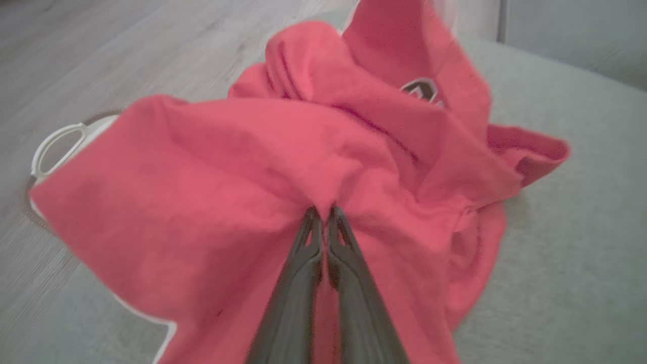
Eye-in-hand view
Depth to the point at x=566, y=253, please. I need it in m.
=> In camera coordinates, the point at x=566, y=253 has a depth of 0.126 meters.
What margin of depth does the point at x=493, y=71 have over the point at x=552, y=266? I need it in m.
=> From the camera, the point at x=493, y=71 is more distant than the point at x=552, y=266 by 0.078 meters.
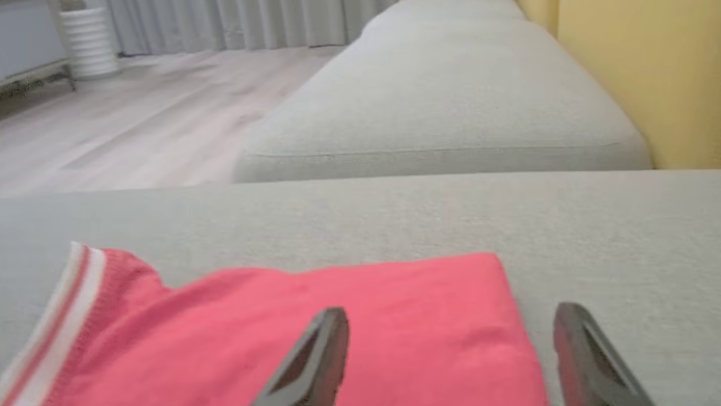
Depth to the point at x=639, y=46, please. I need it in m.
=> In camera coordinates, the point at x=639, y=46 has a depth of 0.759 meters.
What margin of depth does the point at x=495, y=149 have over the point at x=370, y=201? I need it in m.
=> From the camera, the point at x=495, y=149 is more distant than the point at x=370, y=201 by 0.239 meters.
